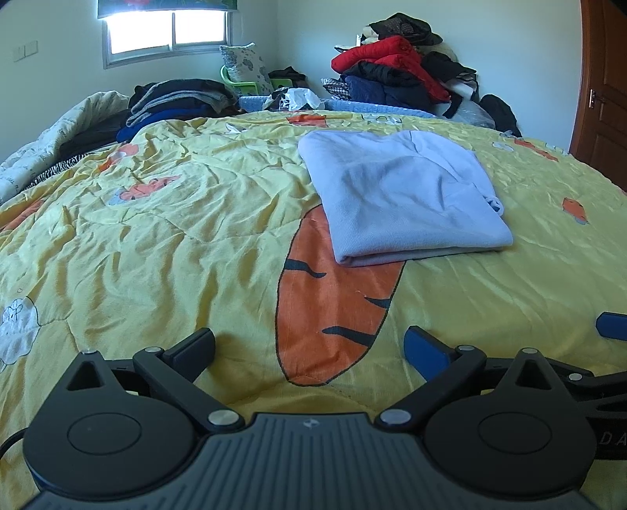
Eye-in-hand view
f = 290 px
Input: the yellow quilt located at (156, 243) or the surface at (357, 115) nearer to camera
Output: the yellow quilt located at (156, 243)
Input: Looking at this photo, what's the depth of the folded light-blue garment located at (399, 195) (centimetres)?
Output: 23.6 centimeters
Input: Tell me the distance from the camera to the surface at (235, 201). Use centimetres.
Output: 27.0 centimeters
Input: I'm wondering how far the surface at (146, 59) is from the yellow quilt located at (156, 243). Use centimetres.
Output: 208.9 centimeters
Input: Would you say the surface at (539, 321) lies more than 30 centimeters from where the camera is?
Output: no
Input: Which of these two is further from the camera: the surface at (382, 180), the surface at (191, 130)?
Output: the surface at (191, 130)
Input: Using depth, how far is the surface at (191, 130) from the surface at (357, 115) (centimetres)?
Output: 37.0 centimeters
